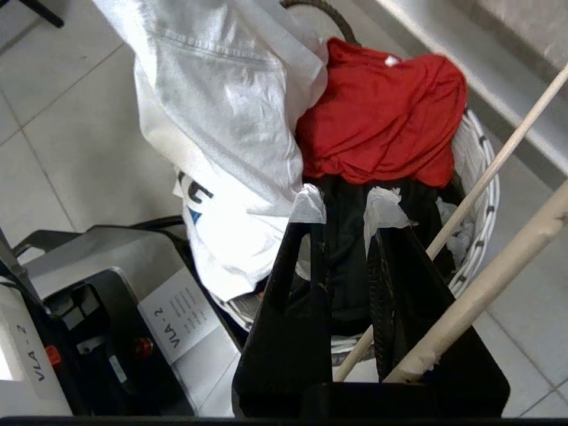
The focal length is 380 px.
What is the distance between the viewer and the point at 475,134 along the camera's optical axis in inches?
15.90

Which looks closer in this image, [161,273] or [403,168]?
[403,168]

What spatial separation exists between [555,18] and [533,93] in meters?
0.110

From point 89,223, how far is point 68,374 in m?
0.519

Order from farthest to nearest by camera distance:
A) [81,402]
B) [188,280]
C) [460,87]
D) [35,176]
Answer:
[35,176], [188,280], [81,402], [460,87]

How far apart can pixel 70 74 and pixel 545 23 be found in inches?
42.87

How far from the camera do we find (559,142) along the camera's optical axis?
0.579 metres

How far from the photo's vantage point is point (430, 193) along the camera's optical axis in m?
0.449

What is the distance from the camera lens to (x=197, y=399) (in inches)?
20.50

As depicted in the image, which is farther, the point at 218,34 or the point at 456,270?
the point at 456,270

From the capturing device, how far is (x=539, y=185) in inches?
26.64

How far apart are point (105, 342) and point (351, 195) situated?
1.407 ft

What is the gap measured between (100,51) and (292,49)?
0.898 metres

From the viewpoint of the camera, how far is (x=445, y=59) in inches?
15.41

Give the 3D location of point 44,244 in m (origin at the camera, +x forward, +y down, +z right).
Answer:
(0.668, 0.053, -0.397)

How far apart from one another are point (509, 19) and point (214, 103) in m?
0.427

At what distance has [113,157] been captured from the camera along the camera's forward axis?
3.167 ft

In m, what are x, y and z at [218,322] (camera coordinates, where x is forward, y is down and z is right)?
(0.531, 0.150, -0.088)

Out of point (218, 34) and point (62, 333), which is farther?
point (62, 333)

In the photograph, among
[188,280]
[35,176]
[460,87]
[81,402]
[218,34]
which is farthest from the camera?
[35,176]

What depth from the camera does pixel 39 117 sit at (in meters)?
1.060

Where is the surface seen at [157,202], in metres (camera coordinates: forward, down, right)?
(0.904, -0.023, -0.288)

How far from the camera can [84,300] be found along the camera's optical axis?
63.9 cm
